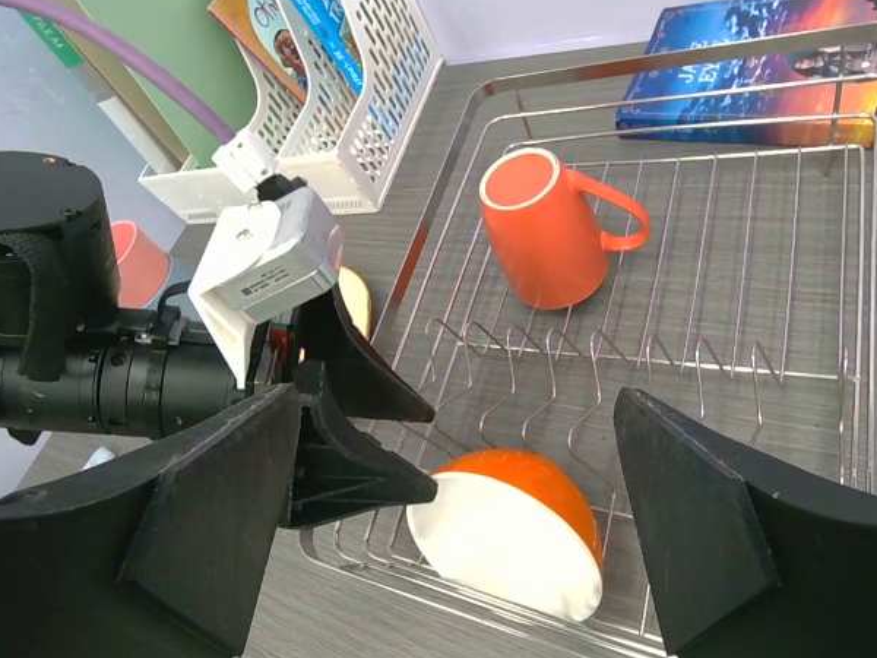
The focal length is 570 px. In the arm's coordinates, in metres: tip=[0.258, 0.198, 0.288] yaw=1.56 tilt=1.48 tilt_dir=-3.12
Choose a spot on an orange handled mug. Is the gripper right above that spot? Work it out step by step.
Orange handled mug: pixel (551, 246)
Spot straight below the gripper: (605, 558)
Gap right in the picture ≈ -0.005 m
Gap up in the picture ≈ 0.196 m
Picture right, in the arm's axes = (cos(yaw), sin(yaw)) = (cos(1.56), sin(1.56)) = (0.011, 1.000)
Picture up, in the arm's axes = (-sin(yaw), cos(yaw)) = (-1.000, 0.011)
Move = gap right · picture right + gap up · picture up = -0.005 · (0.011, 1.000) + 0.196 · (-1.000, 0.011) = (-0.196, -0.003) m
New position = tip + move = (0.258, 0.198) + (-0.196, -0.003) = (0.062, 0.195) m
Distance to move = √((-0.196)² + (-0.003)²) = 0.196 m
Lined up (within 0.02 m)? 0.196 ≥ 0.02, so no
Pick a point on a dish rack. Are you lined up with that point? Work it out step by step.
Dish rack: pixel (769, 312)
Spot straight below the gripper: (605, 558)
Gap right in the picture ≈ 0.123 m
Gap up in the picture ≈ 0.174 m
Picture right, in the arm's axes = (cos(yaw), sin(yaw)) = (cos(1.56), sin(1.56)) = (0.011, 1.000)
Picture up, in the arm's axes = (-sin(yaw), cos(yaw)) = (-1.000, 0.011)
Move = gap right · picture right + gap up · picture up = 0.123 · (0.011, 1.000) + 0.174 · (-1.000, 0.011) = (-0.173, 0.125) m
New position = tip + move = (0.258, 0.198) + (-0.173, 0.125) = (0.085, 0.323) m
Distance to move = √((-0.173)² + 0.125²) = 0.213 m
Lined up (within 0.02 m)? 0.213 ≥ 0.02, so no
